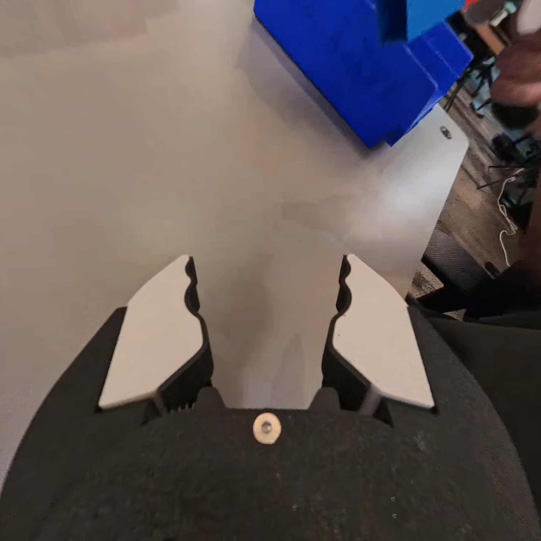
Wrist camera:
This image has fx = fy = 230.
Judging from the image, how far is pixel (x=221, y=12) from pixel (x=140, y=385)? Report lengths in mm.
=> about 456 millimetres
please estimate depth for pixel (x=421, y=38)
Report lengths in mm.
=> about 372 millimetres
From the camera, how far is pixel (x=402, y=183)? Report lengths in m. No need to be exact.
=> about 0.36 metres
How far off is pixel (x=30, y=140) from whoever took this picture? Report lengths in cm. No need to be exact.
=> about 17 centimetres
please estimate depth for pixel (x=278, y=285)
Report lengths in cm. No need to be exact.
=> about 22 centimetres
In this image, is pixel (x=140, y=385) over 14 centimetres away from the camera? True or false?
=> false
